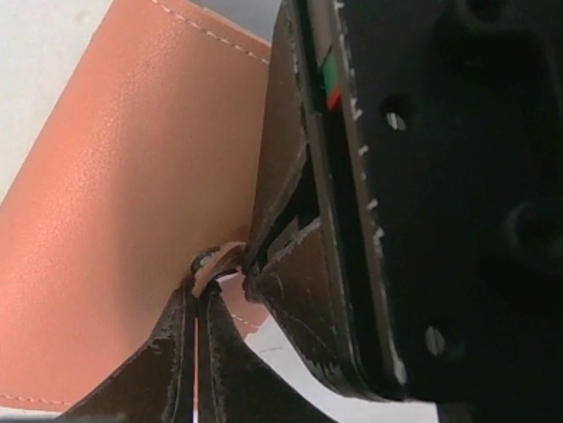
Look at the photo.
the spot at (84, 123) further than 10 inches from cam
Nope

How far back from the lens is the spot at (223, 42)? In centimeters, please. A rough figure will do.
12

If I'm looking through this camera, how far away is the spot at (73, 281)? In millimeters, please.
138

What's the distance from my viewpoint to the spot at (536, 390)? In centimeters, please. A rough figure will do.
5

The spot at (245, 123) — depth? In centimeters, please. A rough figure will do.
13

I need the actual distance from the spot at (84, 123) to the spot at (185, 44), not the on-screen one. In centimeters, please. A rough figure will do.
3

